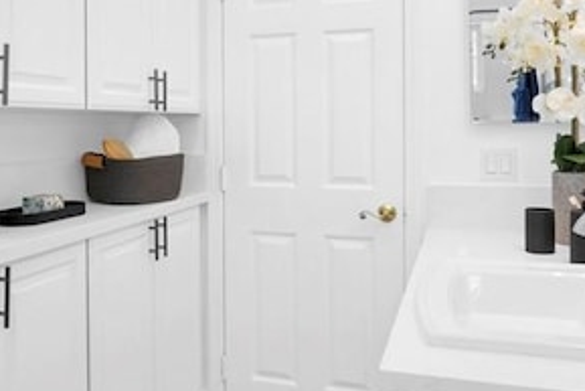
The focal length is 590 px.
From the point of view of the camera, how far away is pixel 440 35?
2.28m

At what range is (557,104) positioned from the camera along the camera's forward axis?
64.4 inches

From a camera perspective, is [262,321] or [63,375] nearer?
[63,375]

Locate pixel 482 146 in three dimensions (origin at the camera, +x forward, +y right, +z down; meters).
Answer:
(2.28, 0.72, -0.19)

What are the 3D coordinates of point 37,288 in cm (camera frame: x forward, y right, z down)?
(159, -68, 24)

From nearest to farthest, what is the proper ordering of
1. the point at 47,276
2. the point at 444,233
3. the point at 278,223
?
1. the point at 47,276
2. the point at 444,233
3. the point at 278,223

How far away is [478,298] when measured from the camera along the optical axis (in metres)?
1.51

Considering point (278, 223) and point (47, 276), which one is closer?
point (47, 276)

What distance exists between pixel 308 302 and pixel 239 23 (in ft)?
3.96

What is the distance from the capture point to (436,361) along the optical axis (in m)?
0.98

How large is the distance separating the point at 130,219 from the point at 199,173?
2.10 feet

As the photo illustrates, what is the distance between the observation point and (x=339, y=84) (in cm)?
239

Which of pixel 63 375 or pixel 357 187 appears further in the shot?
pixel 357 187

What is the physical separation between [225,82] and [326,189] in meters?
0.63

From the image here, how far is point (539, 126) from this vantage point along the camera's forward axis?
222 cm

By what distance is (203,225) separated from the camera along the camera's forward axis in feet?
8.49

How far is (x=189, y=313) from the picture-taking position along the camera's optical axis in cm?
248

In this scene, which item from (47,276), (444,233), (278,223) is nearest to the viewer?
(47,276)

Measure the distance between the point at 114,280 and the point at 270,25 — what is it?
120 cm

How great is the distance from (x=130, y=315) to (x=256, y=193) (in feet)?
2.47

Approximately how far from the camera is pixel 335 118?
2.41 meters

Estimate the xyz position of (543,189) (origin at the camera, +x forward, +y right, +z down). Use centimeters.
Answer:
(217, 89, -3)

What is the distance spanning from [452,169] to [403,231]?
31 centimetres
